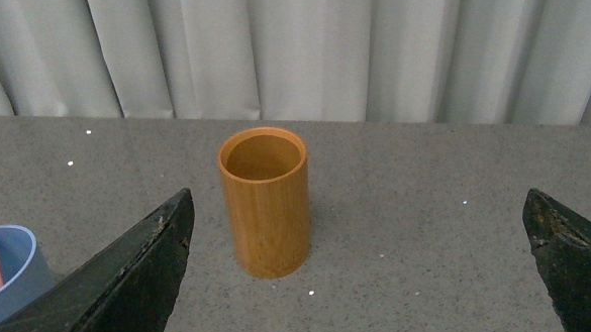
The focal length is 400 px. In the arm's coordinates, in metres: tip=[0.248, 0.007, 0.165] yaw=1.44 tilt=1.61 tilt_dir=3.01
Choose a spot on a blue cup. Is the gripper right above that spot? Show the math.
Blue cup: at (28, 280)
Going straight down, the gripper lands: below the image
Error right in the image ≈ -0.232 m
Error up in the image ≈ 0.125 m
Image right, in the arm's axes = (cos(yaw), sin(yaw)) = (cos(1.44), sin(1.44)) = (0.130, 0.991)
Image up, in the arm's axes = (-sin(yaw), cos(yaw)) = (-0.991, 0.130)
Move = error right × image right + error up × image up = -0.232 × (0.130, 0.991) + 0.125 × (-0.991, 0.130) = (-0.154, -0.214) m
Goal = tip + move = (0.248, 0.007) + (-0.154, -0.214) = (0.094, -0.207) m
Distance to move = √((-0.154)² + (-0.214)²) = 0.264 m
Lined up (within 0.02 m)? 0.264 ≥ 0.02, so no
